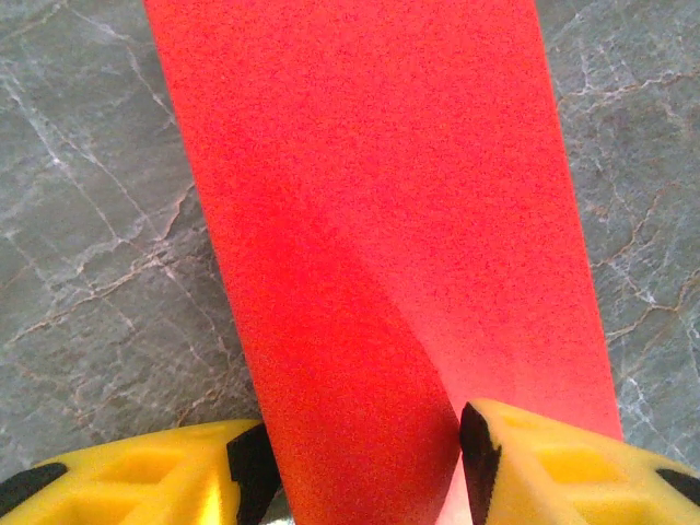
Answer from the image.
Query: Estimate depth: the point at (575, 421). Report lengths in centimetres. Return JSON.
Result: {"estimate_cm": 10.9}
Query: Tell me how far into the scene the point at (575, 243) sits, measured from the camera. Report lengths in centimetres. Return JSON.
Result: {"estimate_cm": 10.7}
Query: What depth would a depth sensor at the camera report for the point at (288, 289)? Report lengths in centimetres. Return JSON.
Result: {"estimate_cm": 8.3}
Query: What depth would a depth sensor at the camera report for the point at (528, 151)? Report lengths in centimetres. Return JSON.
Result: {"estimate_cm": 10.2}
